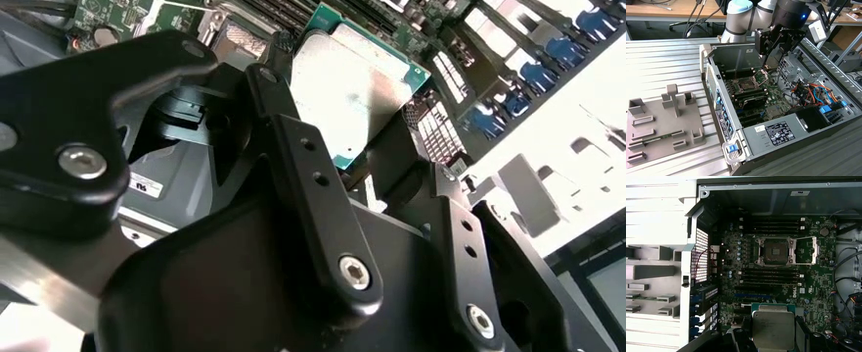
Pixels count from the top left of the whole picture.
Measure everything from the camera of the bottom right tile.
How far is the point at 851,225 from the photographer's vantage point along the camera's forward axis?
0.356 metres

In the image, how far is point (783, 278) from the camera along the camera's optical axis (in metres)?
0.365

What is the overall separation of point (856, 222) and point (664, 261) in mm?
521

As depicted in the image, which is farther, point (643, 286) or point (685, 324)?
point (643, 286)

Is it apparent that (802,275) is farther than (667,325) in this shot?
No

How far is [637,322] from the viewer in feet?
1.448

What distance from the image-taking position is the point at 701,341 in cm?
9.6

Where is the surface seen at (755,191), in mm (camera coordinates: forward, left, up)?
(255, -22, 132)

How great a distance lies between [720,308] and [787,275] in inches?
7.58

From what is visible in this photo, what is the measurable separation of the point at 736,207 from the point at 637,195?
0.337 metres

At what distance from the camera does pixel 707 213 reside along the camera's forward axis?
0.282 metres

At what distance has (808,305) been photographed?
360mm

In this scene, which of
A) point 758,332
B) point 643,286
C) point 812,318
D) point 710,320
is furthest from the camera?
point 643,286

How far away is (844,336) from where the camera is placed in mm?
345

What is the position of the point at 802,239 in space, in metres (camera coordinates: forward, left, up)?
(0.362, -0.147, 0.068)

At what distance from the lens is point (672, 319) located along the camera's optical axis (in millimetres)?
425

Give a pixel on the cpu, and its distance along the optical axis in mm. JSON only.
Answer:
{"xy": [773, 328], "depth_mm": 148}

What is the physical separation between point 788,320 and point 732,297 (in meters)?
0.249
